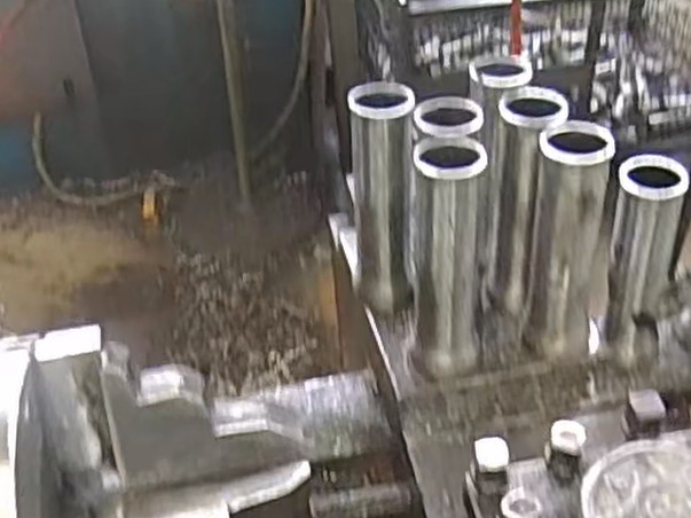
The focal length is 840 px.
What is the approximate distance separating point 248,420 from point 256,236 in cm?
183.2

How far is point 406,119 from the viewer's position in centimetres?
63.3

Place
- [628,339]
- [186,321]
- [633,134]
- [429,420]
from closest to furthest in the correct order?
[429,420], [628,339], [186,321], [633,134]

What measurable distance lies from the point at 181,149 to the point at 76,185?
0.32 m

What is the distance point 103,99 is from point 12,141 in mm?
280

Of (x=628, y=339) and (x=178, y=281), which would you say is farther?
(x=178, y=281)

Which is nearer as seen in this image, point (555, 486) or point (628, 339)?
point (555, 486)

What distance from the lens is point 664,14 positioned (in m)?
2.33

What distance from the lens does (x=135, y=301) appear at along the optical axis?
2.08 m

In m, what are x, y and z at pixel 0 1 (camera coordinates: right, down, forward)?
(-0.888, -0.663, 2.206)

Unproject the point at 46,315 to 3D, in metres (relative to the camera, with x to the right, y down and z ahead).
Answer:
(-0.737, 0.140, 2.102)

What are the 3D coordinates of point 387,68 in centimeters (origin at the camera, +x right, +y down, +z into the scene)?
(10.7, -47.9, 210.7)

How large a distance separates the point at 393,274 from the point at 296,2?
162.3cm

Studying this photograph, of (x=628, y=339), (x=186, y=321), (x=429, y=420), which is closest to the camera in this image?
(x=429, y=420)

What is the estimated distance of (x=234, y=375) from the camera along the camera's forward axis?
6.037ft

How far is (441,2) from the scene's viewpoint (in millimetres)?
2012

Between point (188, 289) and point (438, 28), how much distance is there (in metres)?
0.87

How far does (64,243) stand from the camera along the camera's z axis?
231.5cm

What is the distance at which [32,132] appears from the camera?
2.38m

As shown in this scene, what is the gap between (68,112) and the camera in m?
2.38

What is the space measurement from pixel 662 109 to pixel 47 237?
1767mm

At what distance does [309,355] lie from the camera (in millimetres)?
1871

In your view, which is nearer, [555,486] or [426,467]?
[555,486]
